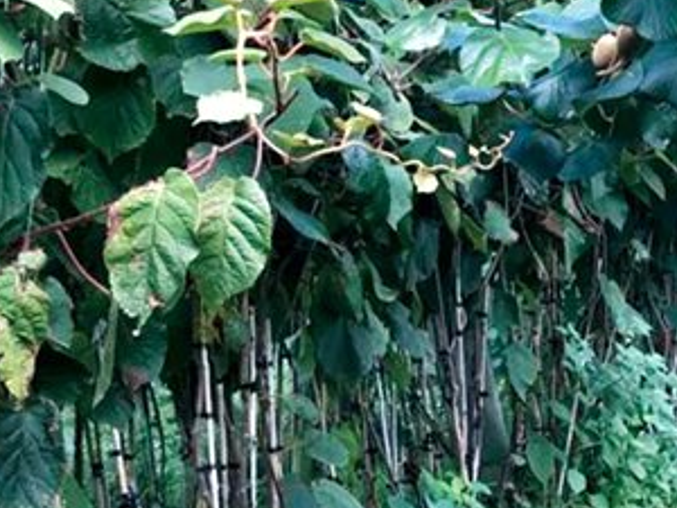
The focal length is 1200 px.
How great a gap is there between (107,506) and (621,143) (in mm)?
1055

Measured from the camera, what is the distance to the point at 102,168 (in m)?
1.30

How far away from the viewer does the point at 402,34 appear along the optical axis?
1563 millimetres

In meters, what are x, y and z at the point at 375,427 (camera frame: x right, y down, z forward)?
(0.07, 0.33, 2.26)

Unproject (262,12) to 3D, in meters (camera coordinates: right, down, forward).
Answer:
(-0.08, -0.25, 1.27)

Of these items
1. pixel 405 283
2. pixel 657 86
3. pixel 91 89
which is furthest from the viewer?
pixel 405 283

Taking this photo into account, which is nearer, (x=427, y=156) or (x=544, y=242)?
(x=427, y=156)

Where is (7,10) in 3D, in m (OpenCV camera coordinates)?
(-0.32, -0.23, 1.20)

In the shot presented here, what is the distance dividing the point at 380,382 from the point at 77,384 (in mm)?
1094

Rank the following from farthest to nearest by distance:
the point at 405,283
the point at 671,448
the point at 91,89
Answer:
the point at 671,448, the point at 405,283, the point at 91,89

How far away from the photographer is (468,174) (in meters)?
1.71

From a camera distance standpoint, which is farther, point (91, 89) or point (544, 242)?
point (544, 242)

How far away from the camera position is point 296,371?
193 cm

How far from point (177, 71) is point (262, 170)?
23 cm

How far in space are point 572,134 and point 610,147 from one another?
0.12 meters

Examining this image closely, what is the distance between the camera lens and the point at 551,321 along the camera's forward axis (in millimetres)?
2932

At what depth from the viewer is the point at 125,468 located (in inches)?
62.1

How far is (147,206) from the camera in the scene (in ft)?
3.55

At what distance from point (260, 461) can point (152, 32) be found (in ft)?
2.68

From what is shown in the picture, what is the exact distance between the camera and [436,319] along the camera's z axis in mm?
2447

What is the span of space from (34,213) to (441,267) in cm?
126

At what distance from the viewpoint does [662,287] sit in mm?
4051

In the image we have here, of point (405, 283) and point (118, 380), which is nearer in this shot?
point (118, 380)
